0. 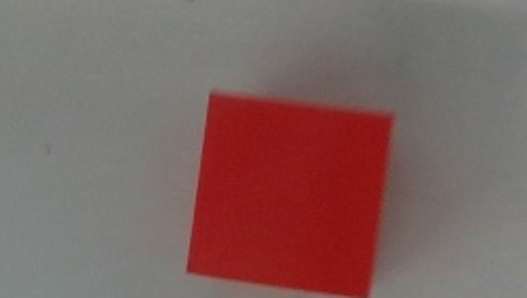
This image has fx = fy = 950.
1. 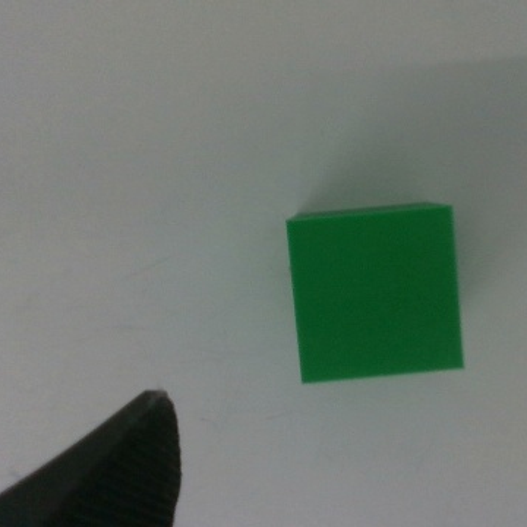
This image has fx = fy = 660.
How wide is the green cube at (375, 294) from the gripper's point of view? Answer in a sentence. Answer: Edge to edge, the green cube at (375, 294) spans 4.9 centimetres.
